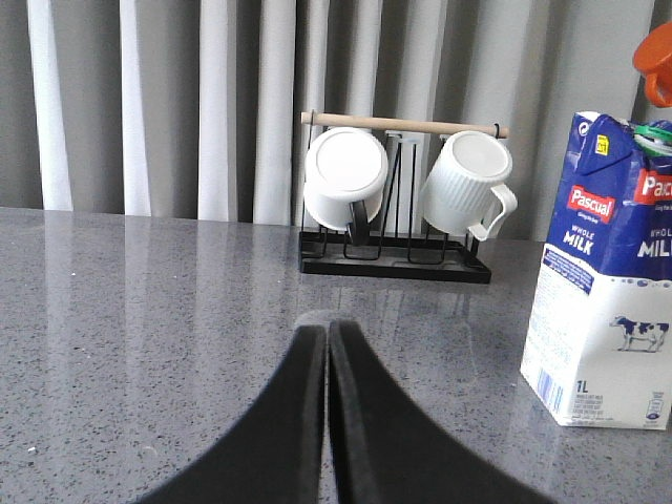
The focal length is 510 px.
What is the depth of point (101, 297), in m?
0.477
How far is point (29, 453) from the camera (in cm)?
28.1
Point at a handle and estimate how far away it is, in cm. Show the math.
Location: (358, 228)
Edge pixels: (352, 203), (362, 244)
Size in pixels = √((362 - 352)² + (244 - 203)²) = 42 px
Physical size ≈ 4.4 cm
Depth = focal length × physical size / size in pixels = 510 × 4.4 / 42 = 53.4 cm
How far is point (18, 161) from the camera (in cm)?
74.7
